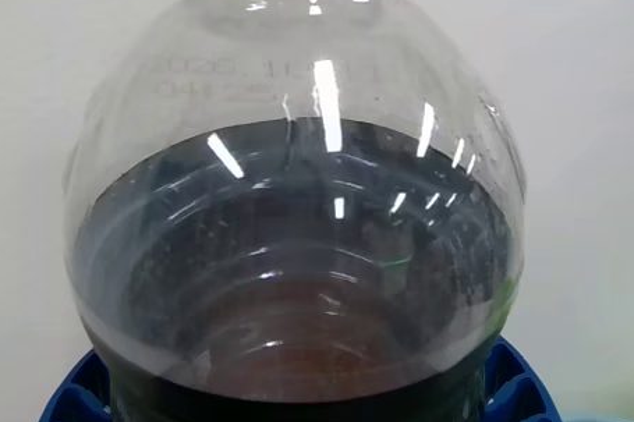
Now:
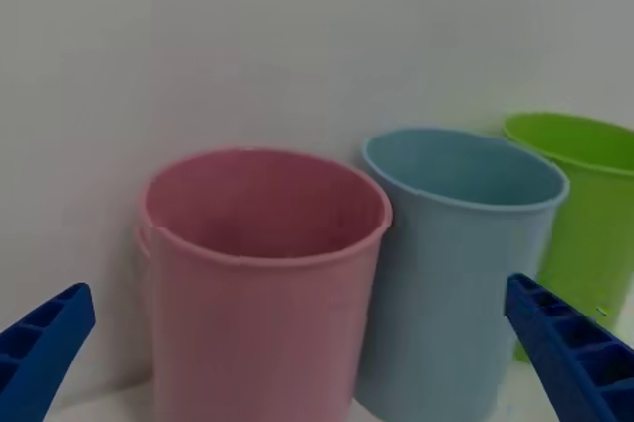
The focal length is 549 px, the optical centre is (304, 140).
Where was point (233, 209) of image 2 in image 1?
out of view
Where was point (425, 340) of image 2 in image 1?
out of view
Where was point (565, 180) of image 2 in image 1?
out of view
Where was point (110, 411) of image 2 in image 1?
out of view
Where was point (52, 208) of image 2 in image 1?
out of view
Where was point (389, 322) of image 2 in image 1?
out of view
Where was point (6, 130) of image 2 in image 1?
out of view
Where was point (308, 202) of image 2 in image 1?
out of view
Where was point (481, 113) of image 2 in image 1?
out of view
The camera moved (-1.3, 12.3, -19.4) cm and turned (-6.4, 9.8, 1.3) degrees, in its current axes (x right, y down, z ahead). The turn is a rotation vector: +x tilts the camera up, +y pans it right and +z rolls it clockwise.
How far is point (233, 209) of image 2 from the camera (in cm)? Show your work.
In image 1: out of view, so can't triangulate
Estimated depth ≈ 44.1 cm
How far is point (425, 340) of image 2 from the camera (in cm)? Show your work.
In image 1: out of view, so can't triangulate
Estimated depth ≈ 43.0 cm
